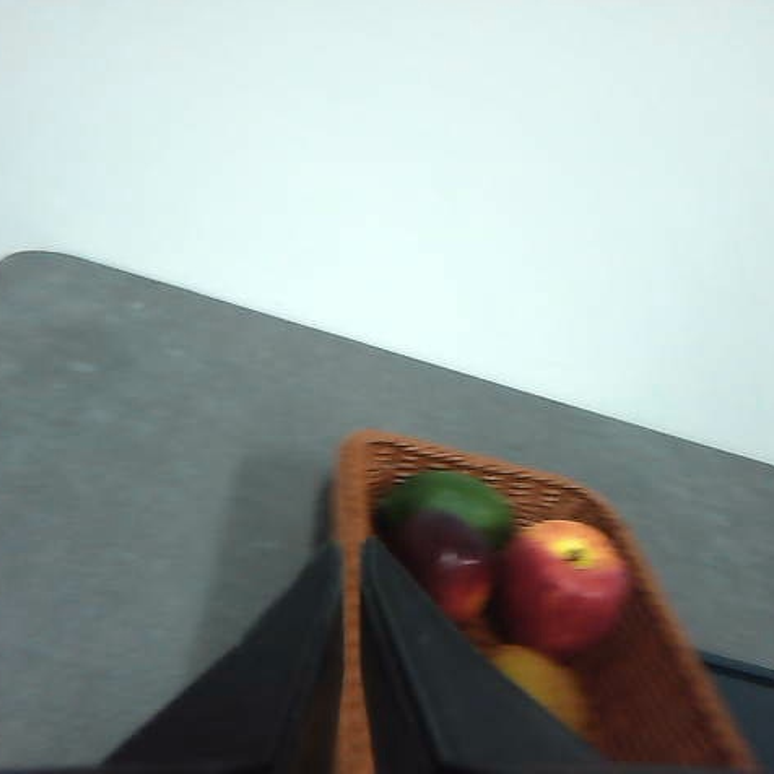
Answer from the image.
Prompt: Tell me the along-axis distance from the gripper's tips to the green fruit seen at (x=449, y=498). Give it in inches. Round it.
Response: 11 inches

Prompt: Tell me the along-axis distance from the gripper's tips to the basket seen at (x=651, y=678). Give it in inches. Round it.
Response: 8 inches

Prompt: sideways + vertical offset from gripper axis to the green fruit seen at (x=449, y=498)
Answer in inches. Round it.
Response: 2 inches to the right and 6 inches down

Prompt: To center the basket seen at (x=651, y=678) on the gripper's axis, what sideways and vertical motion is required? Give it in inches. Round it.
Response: 6 inches to the right and 8 inches down

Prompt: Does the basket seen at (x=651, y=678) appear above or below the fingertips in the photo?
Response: below

